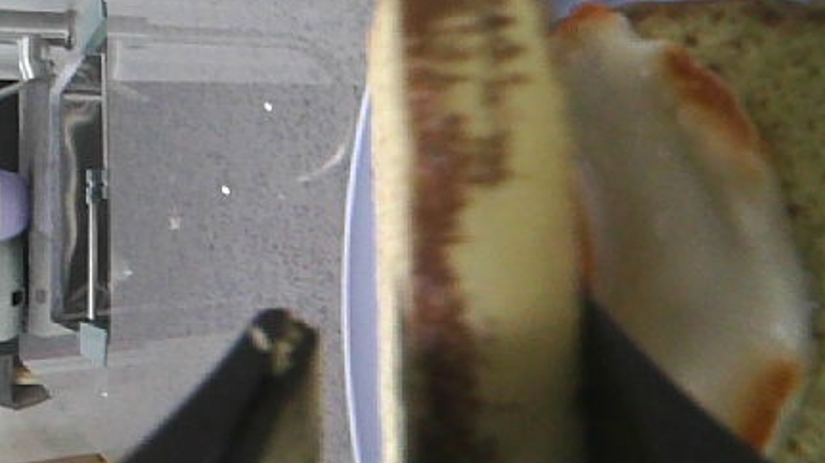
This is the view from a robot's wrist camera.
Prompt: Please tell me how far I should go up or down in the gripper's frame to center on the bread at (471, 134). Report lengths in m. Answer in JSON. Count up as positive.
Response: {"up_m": 0.034}

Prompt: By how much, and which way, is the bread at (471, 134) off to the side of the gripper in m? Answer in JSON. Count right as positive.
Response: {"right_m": 0.004}

